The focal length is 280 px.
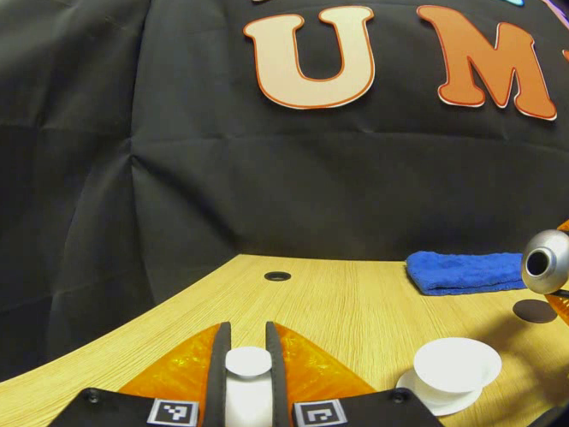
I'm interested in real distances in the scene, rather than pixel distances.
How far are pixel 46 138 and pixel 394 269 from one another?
2.562ft

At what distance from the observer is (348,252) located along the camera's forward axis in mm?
636

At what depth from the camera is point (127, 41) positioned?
519 millimetres

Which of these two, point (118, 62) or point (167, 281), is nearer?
point (118, 62)

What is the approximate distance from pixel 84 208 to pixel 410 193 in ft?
2.32

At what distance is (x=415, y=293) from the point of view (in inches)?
16.86

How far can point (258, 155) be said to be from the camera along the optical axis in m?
0.61

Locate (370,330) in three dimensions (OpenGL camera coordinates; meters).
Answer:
(0.120, -0.174, -0.322)

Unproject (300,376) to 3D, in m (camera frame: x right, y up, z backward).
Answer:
(0.009, -0.071, -0.089)

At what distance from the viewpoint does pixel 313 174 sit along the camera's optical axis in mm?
603

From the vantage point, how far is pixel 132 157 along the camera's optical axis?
62.2 cm

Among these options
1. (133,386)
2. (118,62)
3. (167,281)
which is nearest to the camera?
(133,386)

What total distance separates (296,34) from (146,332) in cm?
72.5

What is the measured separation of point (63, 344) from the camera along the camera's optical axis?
36.5 cm

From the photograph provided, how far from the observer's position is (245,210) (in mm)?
652

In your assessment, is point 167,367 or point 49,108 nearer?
point 167,367

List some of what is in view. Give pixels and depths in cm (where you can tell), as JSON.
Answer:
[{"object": "white teacup lid", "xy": [248, 363], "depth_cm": 9.6}, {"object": "open white teacup", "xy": [456, 364]}, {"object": "bottle", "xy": [548, 262]}, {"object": "dark round coaster", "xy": [533, 311]}, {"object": "folded blue towel", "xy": [465, 272], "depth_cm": 43.2}, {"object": "wooden table", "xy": [345, 311], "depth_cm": 38.7}]

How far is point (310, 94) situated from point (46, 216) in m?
0.62
